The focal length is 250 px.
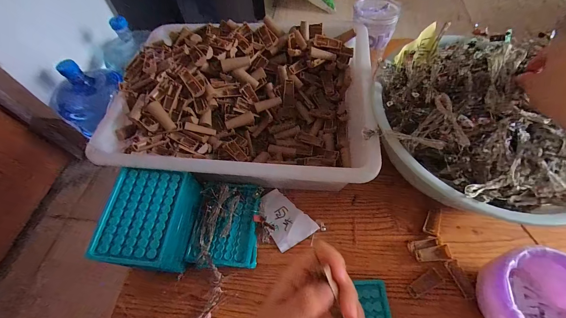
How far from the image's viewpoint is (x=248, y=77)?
1.460 feet

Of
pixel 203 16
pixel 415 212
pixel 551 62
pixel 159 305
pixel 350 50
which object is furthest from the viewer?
pixel 203 16

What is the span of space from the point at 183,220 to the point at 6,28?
0.790 metres

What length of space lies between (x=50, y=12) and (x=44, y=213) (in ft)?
2.301

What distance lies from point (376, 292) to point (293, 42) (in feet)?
1.376

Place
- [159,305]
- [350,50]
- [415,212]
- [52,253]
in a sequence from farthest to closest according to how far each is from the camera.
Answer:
[52,253]
[350,50]
[415,212]
[159,305]

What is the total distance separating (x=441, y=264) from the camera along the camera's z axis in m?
0.365

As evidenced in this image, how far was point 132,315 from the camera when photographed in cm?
35.7

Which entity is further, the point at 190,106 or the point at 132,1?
the point at 132,1

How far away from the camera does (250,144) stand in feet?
1.427

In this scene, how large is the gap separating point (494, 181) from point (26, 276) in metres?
1.349

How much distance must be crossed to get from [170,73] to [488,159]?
0.452 metres

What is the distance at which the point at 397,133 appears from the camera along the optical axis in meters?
0.337

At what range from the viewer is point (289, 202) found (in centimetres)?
42.8

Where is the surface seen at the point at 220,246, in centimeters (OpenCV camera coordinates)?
(-9.4, 13.2, 38.3)

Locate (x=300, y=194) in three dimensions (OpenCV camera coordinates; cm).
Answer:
(3.0, 6.1, 43.9)

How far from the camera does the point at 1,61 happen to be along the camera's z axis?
2.054ft

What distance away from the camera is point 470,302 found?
34.2cm

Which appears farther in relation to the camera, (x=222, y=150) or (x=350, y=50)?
(x=350, y=50)

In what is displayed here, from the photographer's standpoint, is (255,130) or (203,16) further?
(203,16)

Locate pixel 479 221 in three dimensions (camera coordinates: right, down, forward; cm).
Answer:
(30.5, 9.8, 39.5)

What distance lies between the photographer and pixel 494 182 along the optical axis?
0.303 metres

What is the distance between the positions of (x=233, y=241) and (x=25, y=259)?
0.991 m
